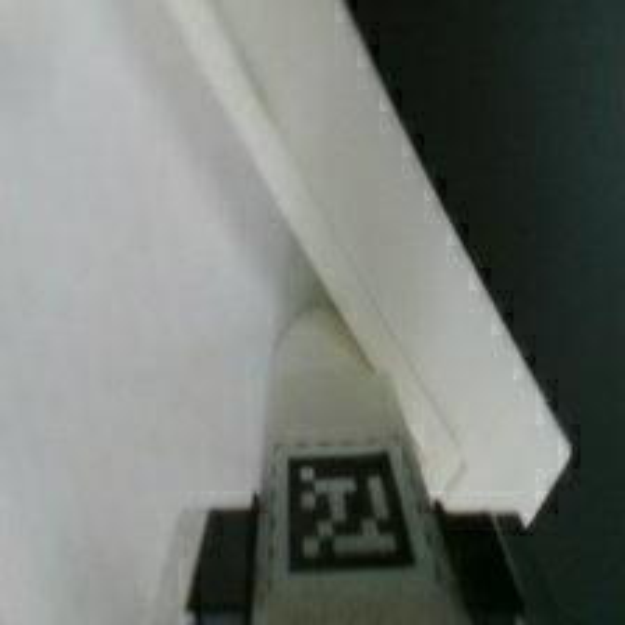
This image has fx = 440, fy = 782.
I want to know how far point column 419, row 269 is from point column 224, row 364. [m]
0.062 meters

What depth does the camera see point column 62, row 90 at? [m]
0.120 meters

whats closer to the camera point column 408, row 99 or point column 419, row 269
point column 419, row 269

